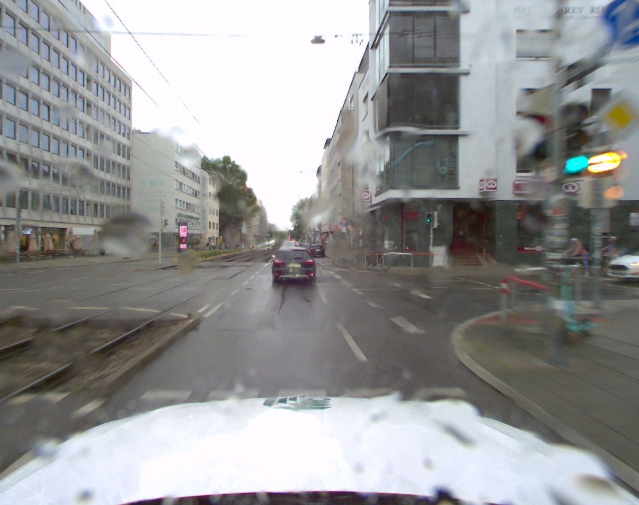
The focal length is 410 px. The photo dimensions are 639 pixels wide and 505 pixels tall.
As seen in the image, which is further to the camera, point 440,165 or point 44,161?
point 44,161

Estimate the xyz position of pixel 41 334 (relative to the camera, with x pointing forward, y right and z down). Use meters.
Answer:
(7.75, -5.49, 1.58)

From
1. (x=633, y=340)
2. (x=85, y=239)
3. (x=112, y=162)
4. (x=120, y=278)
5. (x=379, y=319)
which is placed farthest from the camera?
(x=112, y=162)

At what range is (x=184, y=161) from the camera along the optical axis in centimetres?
7314

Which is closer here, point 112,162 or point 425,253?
point 425,253

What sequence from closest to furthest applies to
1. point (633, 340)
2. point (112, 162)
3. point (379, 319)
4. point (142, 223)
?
point (633, 340) < point (379, 319) < point (112, 162) < point (142, 223)

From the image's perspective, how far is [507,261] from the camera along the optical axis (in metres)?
23.7

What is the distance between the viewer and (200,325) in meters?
7.98

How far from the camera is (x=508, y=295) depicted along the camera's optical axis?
764cm

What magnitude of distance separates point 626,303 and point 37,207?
49.3 metres

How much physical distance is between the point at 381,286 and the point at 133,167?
6331 centimetres

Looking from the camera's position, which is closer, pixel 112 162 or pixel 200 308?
pixel 200 308

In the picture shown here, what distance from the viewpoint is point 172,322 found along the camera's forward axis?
8.46 metres

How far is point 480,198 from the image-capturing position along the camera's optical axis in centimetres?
2358

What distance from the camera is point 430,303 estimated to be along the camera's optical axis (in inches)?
427

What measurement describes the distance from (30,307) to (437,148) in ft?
65.3

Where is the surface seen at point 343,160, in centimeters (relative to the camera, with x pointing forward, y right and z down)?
(4034, 219, -895)

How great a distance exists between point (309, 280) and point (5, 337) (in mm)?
9958

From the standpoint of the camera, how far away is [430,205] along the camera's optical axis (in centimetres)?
2337

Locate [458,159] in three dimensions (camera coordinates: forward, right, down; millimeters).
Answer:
(22873, 7482, -5030)

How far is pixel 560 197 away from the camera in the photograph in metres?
5.02

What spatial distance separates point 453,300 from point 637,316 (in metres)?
3.91

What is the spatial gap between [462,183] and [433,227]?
9.11 ft
